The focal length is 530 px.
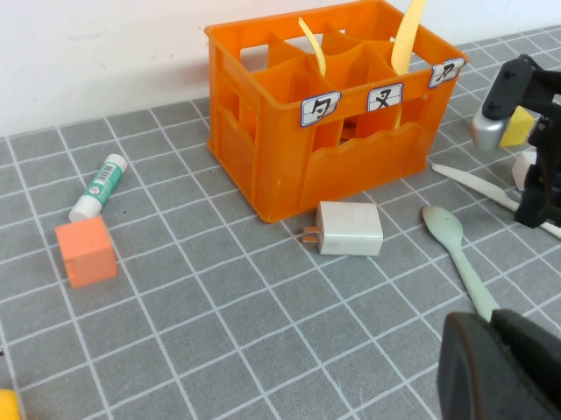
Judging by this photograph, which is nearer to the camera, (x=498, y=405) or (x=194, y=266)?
(x=498, y=405)

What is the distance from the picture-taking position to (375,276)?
466 mm

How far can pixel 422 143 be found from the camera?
1.791 ft

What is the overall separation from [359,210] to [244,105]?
141 mm

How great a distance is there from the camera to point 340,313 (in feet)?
1.428

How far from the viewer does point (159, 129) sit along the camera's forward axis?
58.6cm

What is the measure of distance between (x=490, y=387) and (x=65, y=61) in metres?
0.554

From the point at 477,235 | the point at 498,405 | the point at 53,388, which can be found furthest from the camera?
the point at 477,235

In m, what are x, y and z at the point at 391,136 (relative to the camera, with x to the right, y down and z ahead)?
(0.109, -0.078, 0.508)

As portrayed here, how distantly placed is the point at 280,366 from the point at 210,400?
0.057 metres

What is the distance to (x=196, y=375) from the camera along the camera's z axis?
1.266 feet

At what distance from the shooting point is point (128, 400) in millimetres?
369

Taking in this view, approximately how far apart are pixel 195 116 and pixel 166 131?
0.042 m

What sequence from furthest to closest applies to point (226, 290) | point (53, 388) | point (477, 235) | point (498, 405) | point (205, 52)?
1. point (205, 52)
2. point (477, 235)
3. point (226, 290)
4. point (53, 388)
5. point (498, 405)

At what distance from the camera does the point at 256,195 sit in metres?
0.495

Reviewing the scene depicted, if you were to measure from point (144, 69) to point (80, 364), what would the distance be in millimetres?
335

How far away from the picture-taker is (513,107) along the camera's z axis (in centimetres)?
42.0

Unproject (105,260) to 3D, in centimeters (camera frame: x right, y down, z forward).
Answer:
(-13.7, 3.5, 42.4)

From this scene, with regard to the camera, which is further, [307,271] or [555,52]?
[555,52]

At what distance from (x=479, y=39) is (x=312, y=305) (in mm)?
583

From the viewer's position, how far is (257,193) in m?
0.494

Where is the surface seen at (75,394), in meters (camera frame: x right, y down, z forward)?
(-0.139, 0.123, 0.369)

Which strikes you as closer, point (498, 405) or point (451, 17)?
point (498, 405)
